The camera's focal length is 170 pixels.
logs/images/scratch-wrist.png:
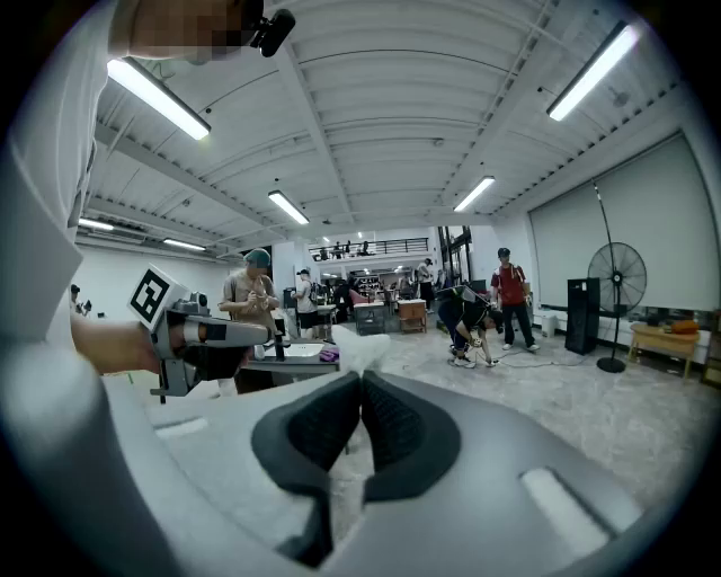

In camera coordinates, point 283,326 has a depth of 3.8 m.
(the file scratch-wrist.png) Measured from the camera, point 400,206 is 3.6 m away.
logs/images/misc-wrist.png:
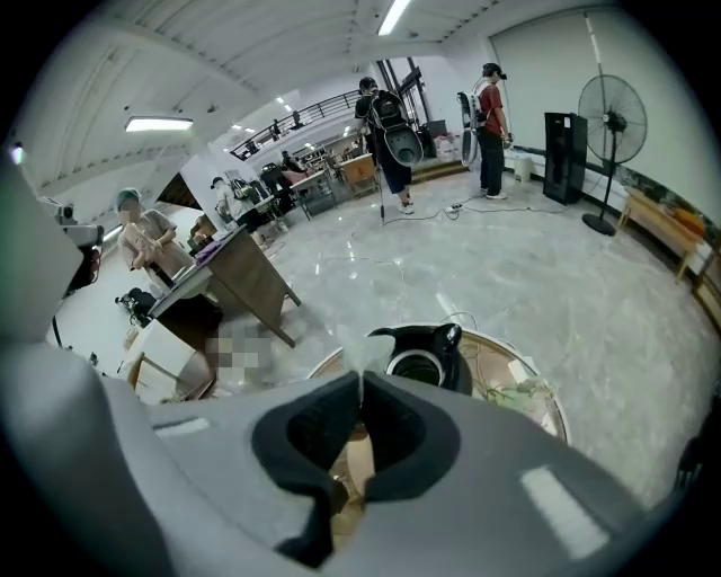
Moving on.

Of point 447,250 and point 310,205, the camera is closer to point 447,250.
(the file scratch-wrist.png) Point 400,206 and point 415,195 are 0.5 m apart.
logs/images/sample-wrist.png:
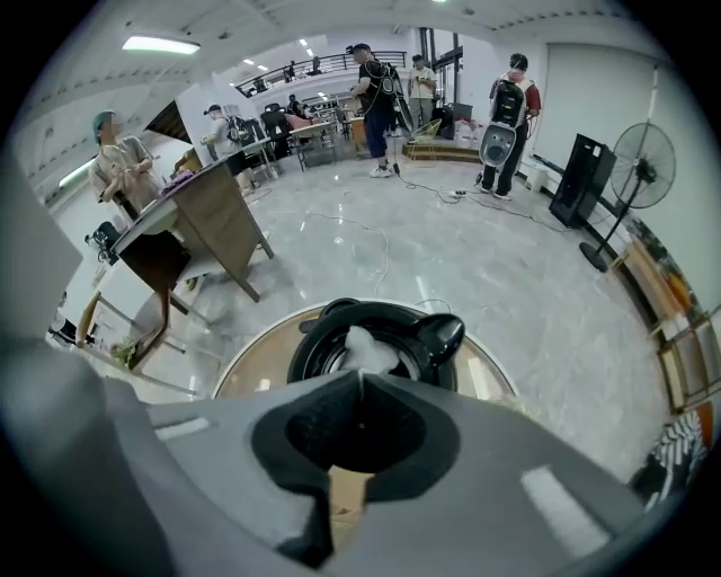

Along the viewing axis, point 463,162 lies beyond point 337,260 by 1.4 m.
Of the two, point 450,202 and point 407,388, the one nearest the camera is point 407,388.
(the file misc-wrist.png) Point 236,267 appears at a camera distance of 0.8 m.
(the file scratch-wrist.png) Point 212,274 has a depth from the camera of 4.5 m.
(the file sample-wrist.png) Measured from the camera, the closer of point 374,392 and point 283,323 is point 374,392.
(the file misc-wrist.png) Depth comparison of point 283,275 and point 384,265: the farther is point 283,275.
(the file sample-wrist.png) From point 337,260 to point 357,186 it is 1.4 m.
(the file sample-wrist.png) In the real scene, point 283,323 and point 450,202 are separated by 1.9 m, point to point.
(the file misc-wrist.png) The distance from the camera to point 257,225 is 3.0 m.
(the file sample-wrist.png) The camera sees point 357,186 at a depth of 2.0 m.
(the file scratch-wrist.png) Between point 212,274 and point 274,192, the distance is 4.5 m.
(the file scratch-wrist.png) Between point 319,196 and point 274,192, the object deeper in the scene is point 319,196.
